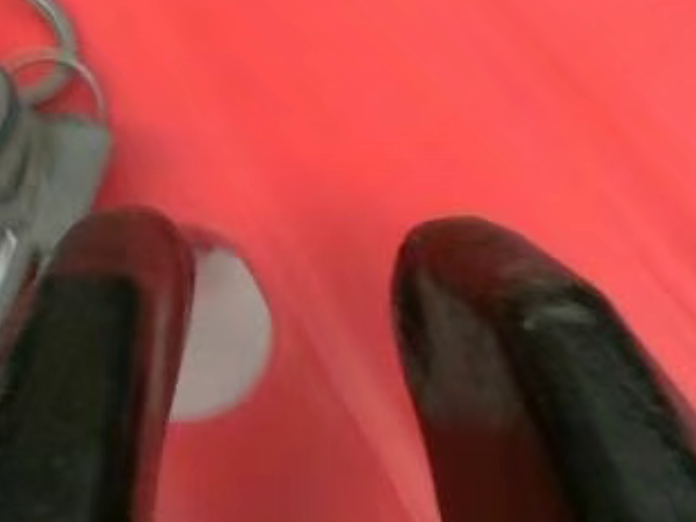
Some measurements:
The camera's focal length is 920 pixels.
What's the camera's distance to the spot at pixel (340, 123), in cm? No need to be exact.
Approximately 15 cm.
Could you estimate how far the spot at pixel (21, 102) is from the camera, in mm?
It's 146 mm away.
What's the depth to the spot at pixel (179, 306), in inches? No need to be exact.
Its depth is about 3 in.
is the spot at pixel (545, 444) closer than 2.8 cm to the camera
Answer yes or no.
no
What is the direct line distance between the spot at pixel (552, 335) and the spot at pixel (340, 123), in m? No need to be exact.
I'd say 0.08 m.
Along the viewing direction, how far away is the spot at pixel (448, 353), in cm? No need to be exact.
9 cm, roughly.
